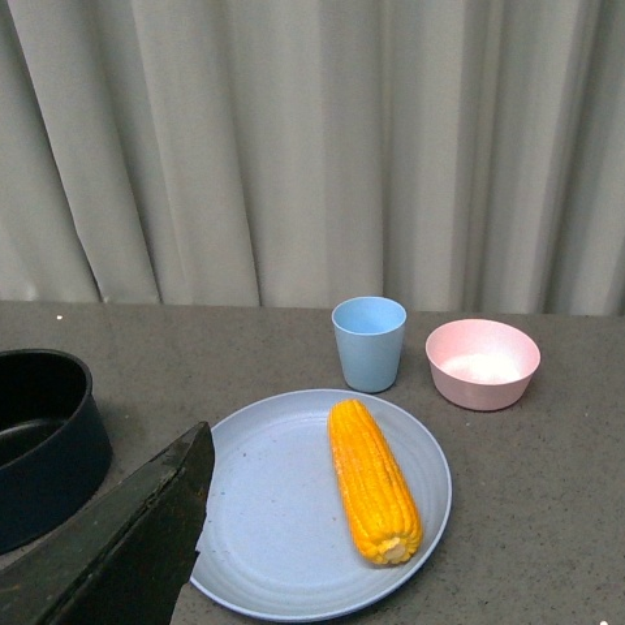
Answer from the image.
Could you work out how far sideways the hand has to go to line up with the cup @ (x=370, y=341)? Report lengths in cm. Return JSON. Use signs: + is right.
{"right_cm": -1.3}

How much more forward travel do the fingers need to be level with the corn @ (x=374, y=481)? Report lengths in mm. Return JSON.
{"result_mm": 200}

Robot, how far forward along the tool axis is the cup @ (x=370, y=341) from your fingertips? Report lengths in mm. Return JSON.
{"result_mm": 357}

